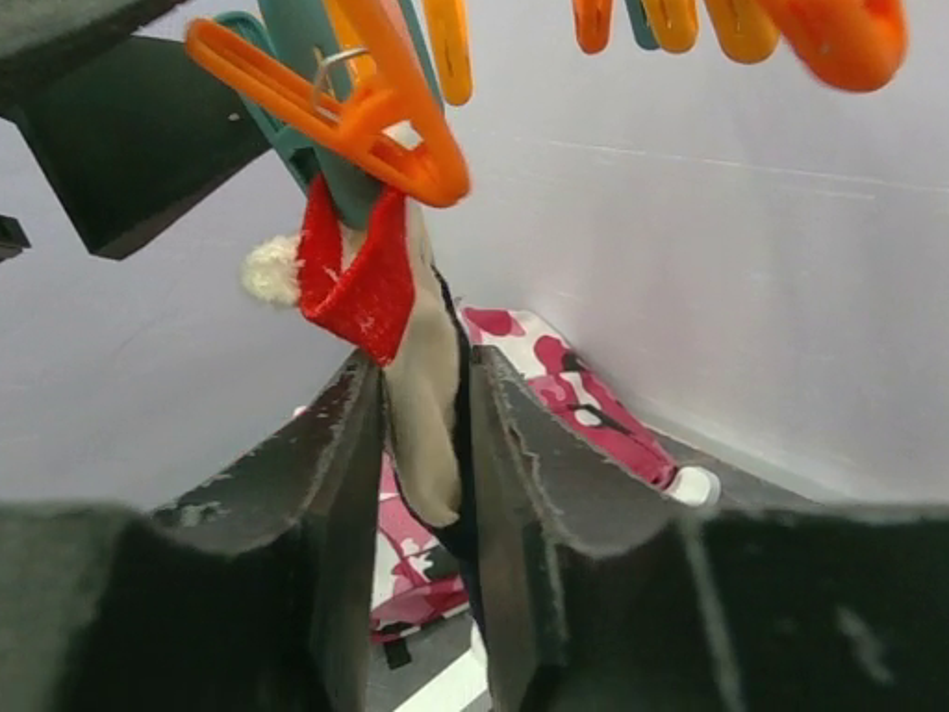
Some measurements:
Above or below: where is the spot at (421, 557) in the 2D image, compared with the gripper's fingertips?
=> below
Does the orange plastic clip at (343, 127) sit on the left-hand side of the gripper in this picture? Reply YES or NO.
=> YES
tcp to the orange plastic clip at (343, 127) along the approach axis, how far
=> 14 millimeters
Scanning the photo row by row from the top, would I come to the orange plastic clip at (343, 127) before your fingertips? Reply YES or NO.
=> YES
